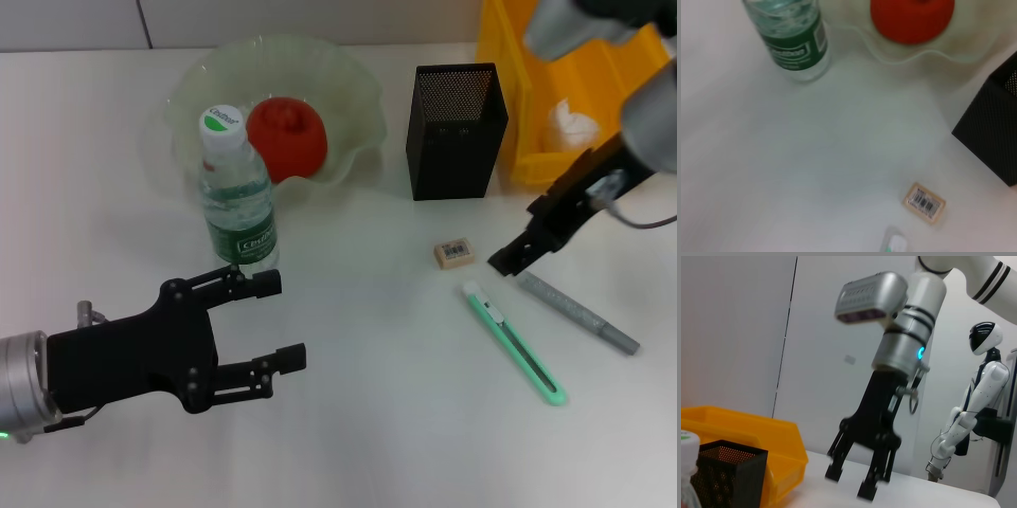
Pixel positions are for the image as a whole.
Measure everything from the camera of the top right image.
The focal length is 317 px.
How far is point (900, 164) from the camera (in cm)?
29.9
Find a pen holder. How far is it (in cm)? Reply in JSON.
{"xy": [996, 132], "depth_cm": 24.2}
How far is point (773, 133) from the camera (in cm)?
31.8
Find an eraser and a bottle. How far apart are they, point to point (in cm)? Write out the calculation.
Eraser: pixel (923, 201), depth: about 28.3 cm
Bottle: pixel (794, 42), depth: about 26.8 cm
Difference in the image plane: about 17.7 cm
Depth difference = 28.3 - 26.8 = 1.5 cm
Straight-line distance = sqrt(difference in the image plane^2 + depth difference^2) = sqrt(17.7^2 + 1.5^2) = 17.8 cm
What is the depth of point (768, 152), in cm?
31.1
